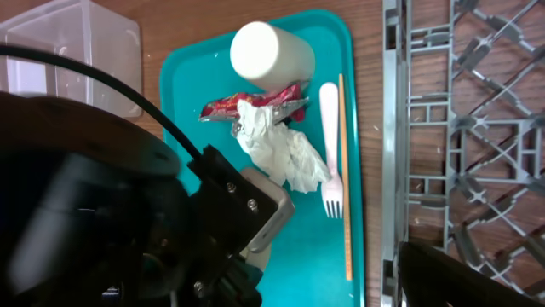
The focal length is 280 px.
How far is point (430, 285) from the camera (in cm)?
7.9
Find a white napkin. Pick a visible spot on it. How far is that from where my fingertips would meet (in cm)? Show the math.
Where the fingertips would meet: pixel (269, 253), depth ≈ 9.5 cm
White napkin: pixel (278, 148), depth ≈ 32.4 cm
Forward = object depth − fingertip depth = 32.4 − 9.5 = 22.9 cm
Right of the fingertips ≈ 1.0 cm
Down from the fingertips ≈ -3.9 cm
Total distance = √(forward² + right² + down²) = √(22.9² + 1.0² + (-3.9)²) = 23.3 cm
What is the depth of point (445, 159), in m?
0.274
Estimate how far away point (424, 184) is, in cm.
28.2
